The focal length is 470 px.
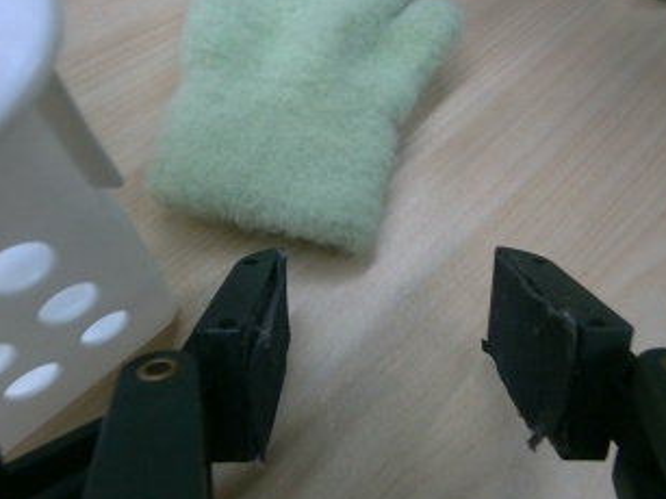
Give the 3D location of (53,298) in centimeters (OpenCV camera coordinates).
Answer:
(-4.4, 0.8, 7.5)

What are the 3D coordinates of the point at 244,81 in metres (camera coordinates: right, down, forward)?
(-0.024, -0.045, 0.126)

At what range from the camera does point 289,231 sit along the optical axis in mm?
119

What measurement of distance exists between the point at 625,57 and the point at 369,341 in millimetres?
134

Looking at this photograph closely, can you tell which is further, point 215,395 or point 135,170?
point 135,170

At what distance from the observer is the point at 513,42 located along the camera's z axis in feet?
0.526

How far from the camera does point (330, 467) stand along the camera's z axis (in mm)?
103

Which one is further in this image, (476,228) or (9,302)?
(476,228)

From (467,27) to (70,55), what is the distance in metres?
0.134

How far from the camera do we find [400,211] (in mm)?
131

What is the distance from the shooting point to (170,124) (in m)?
0.122

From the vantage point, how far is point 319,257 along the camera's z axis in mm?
125

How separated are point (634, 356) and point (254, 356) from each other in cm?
5.5

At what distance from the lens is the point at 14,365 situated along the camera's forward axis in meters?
0.080

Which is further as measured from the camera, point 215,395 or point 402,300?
point 402,300

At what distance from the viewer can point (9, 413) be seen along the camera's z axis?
0.089m

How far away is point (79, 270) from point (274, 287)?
3.1 cm

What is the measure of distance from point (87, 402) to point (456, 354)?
0.274ft

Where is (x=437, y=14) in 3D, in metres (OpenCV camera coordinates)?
(0.031, -0.071, 0.140)

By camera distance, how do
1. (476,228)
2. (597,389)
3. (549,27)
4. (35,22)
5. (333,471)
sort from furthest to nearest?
(549,27) > (476,228) > (333,471) > (597,389) > (35,22)

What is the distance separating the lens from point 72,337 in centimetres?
8.7

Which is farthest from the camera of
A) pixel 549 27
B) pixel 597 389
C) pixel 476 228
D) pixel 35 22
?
pixel 549 27

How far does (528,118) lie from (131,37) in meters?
0.134
